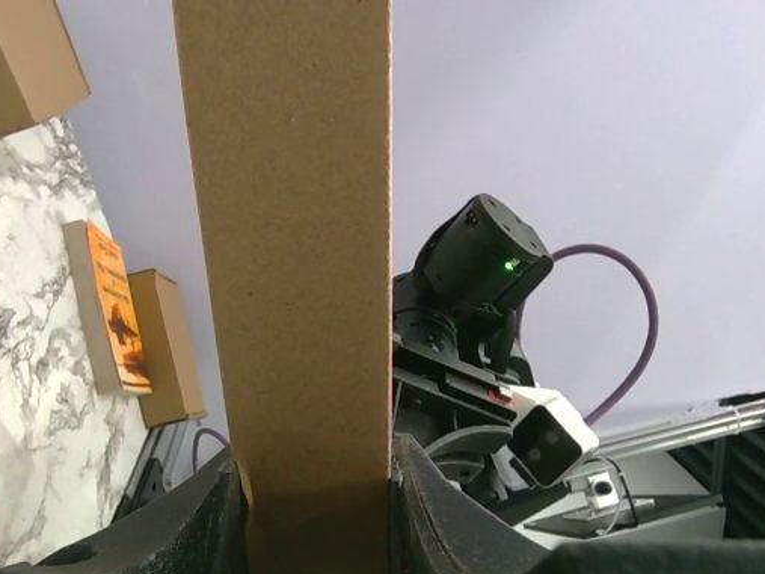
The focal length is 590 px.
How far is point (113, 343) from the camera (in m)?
0.595
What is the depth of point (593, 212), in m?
0.809
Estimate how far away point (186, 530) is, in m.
0.084
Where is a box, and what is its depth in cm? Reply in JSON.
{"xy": [174, 401], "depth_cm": 68.7}
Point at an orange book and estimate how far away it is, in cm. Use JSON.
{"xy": [107, 313], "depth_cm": 59.6}
